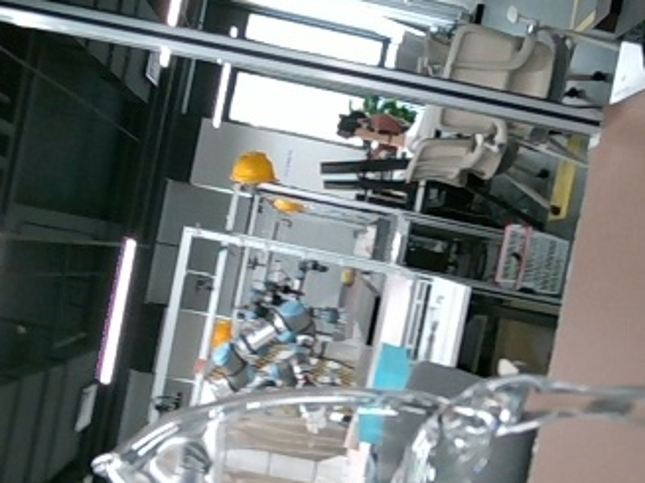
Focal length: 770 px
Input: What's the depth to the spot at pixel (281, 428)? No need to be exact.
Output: About 13 centimetres.
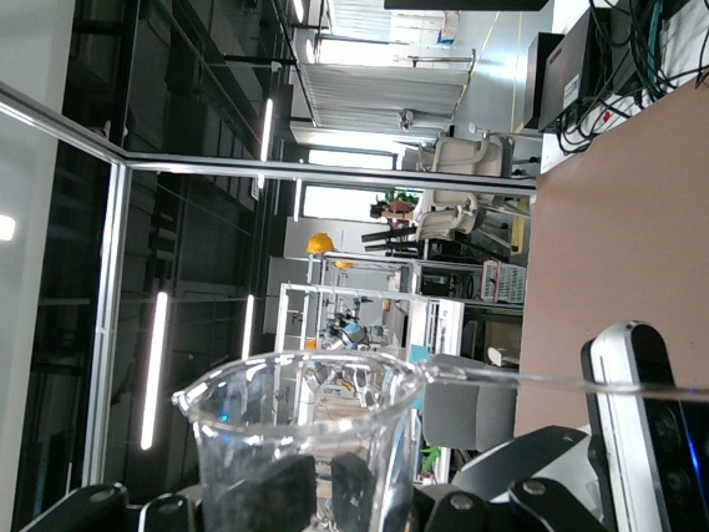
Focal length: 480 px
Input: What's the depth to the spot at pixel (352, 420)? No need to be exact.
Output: About 9 centimetres.
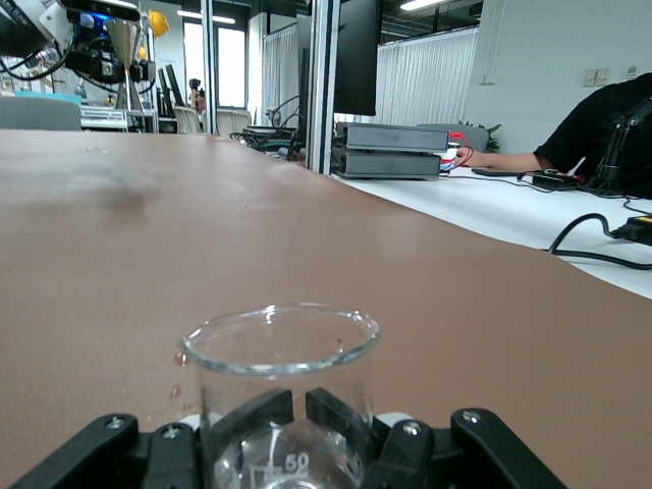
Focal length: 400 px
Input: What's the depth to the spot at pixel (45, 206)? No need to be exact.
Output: About 48 centimetres.
